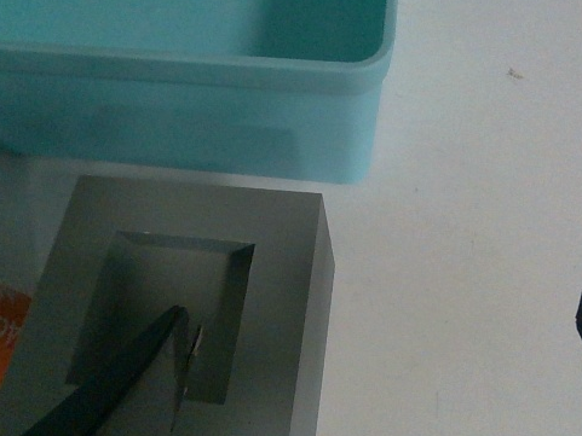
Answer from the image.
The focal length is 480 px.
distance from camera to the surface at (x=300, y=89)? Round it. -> Somewhere near 17 centimeters.
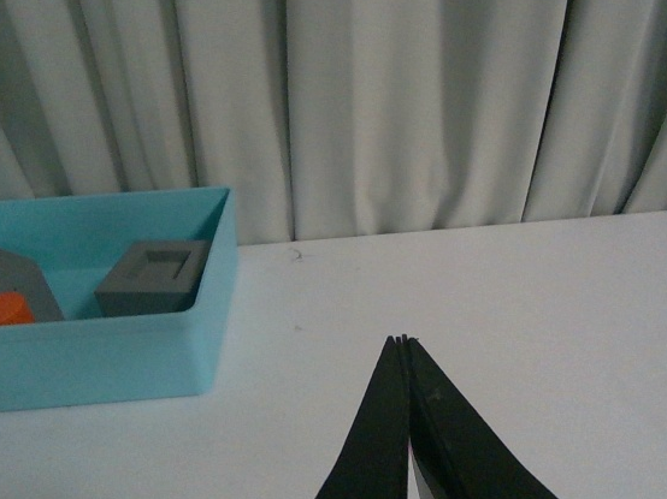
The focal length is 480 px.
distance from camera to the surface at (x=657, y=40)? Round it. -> Somewhere near 56 centimeters.
